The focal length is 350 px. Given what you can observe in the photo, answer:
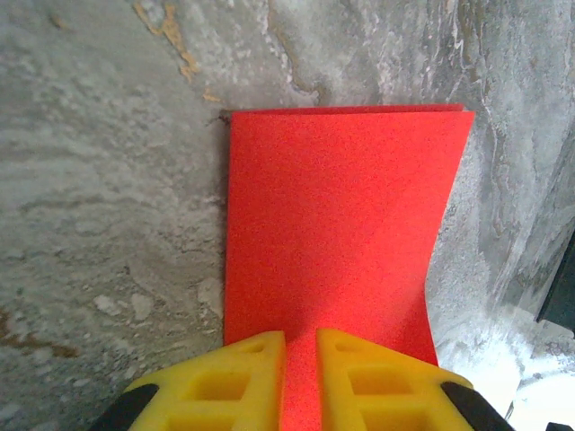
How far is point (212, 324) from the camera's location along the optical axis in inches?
2.95

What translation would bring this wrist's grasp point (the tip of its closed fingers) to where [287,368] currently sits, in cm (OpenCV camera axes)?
(-0.2, 0.7, 0.5)

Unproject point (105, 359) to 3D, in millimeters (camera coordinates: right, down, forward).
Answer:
(-32, 25, 60)

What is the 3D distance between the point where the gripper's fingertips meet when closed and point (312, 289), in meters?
0.02

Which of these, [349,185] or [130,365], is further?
[349,185]

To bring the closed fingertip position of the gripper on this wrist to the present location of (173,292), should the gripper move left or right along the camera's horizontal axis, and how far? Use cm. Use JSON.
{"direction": "left", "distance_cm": 2.3}

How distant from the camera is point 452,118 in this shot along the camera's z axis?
0.11 metres

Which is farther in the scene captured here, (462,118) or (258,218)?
(462,118)

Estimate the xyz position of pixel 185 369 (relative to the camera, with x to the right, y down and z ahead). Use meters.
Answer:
(-0.021, 0.030, 0.069)

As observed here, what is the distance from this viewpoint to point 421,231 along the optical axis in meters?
0.12

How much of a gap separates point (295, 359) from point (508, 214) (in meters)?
0.17

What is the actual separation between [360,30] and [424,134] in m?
0.04

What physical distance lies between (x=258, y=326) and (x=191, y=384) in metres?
0.02

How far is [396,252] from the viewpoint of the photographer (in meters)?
0.12

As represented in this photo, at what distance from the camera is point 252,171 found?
68 mm

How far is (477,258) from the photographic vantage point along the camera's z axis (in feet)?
0.63

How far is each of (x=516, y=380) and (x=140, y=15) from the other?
65.5cm

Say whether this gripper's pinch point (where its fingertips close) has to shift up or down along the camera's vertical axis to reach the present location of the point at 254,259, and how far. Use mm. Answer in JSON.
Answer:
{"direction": "up", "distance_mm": 25}

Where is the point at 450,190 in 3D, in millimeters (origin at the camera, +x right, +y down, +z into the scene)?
(58, -9, 128)

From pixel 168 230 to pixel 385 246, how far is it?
0.239 feet

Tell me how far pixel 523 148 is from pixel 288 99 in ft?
0.56

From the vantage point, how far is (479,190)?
0.16m

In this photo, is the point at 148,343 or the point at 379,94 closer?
the point at 148,343

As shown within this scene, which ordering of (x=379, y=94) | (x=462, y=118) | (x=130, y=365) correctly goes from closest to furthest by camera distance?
(x=130, y=365), (x=379, y=94), (x=462, y=118)

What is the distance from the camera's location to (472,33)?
111mm

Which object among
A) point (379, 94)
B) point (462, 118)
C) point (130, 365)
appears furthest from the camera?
point (462, 118)

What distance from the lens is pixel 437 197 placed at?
124 mm
